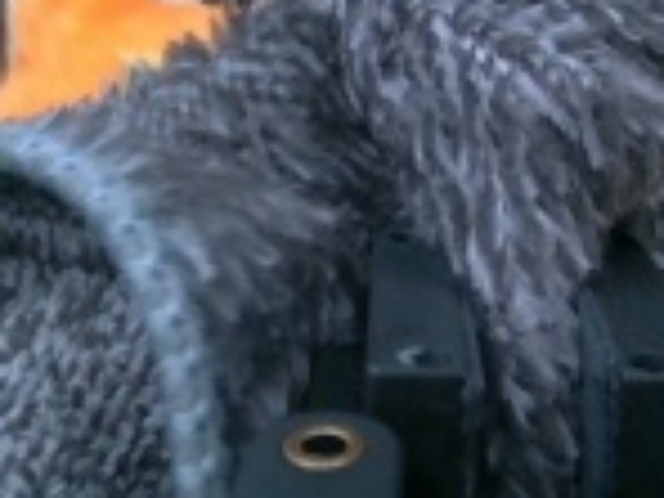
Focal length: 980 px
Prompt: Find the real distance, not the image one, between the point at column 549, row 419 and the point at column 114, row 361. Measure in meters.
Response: Straight line: 0.04 m.

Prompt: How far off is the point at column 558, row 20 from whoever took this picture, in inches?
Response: I'd say 3 in.

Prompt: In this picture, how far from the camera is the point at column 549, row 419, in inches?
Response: It's roughly 3 in from the lens.

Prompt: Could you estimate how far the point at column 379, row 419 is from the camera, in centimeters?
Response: 7 cm from the camera.

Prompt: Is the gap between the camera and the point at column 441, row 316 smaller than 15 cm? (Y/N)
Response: Y

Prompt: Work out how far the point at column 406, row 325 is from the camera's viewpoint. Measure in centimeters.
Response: Roughly 8 cm from the viewpoint.

